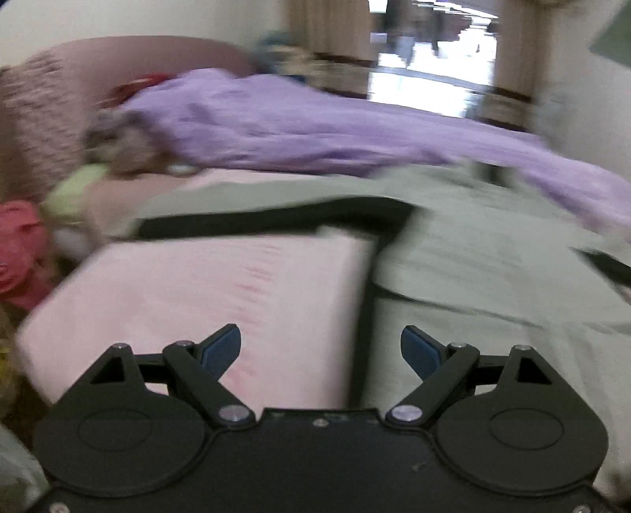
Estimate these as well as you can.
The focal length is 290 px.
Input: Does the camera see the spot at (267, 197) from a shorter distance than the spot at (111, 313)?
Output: no
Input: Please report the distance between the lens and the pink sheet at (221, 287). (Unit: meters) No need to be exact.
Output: 0.39
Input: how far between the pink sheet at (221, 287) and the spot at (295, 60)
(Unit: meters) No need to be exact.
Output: 2.46
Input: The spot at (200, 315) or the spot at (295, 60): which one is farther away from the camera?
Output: spot at (295, 60)
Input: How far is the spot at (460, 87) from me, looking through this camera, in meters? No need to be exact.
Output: 2.89
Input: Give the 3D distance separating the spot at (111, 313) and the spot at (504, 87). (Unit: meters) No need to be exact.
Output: 2.97
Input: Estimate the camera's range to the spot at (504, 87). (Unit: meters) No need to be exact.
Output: 1.94
